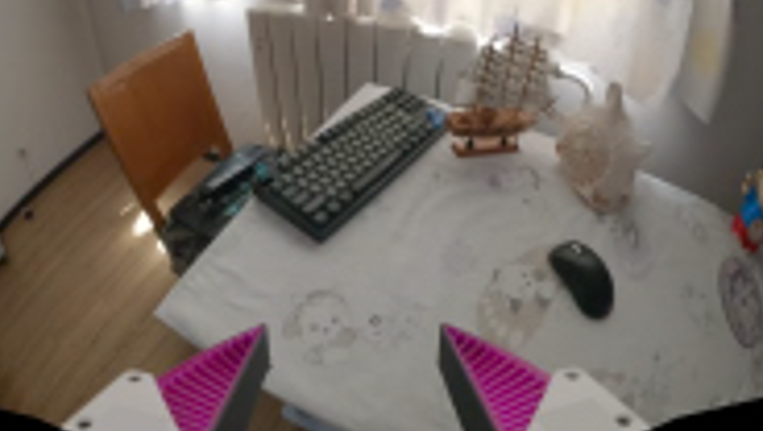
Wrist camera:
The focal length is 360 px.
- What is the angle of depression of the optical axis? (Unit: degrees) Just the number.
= 48
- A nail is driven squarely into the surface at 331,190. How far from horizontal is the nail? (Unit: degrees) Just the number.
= 83
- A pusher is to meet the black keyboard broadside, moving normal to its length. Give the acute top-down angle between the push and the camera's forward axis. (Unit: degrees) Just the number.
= 55
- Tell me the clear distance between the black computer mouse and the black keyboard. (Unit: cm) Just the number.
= 24.8
